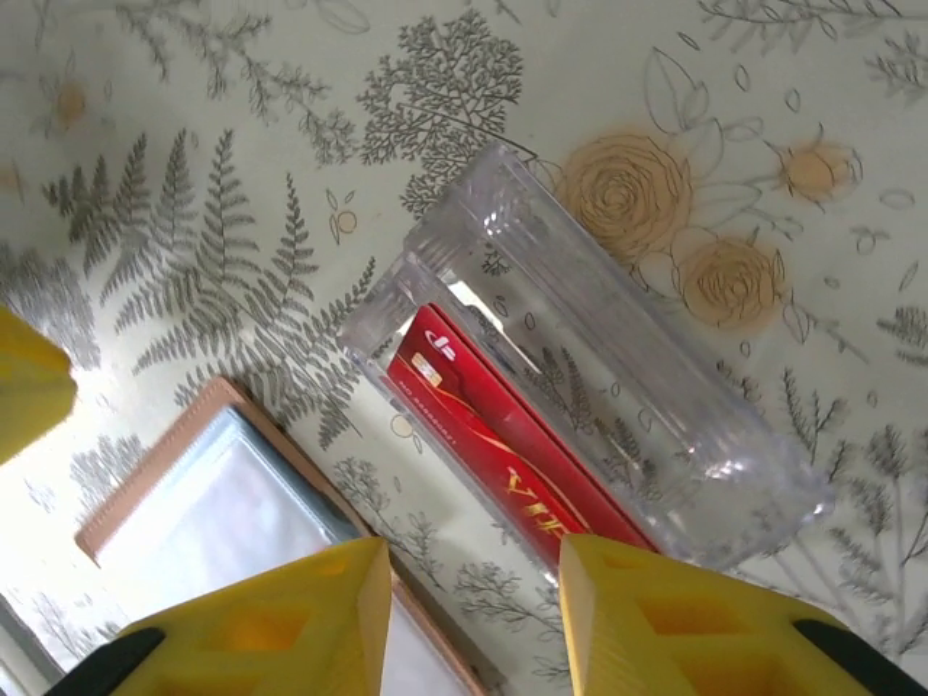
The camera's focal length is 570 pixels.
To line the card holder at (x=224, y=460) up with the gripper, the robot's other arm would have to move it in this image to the right.
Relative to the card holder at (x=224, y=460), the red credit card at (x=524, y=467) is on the right in the image.
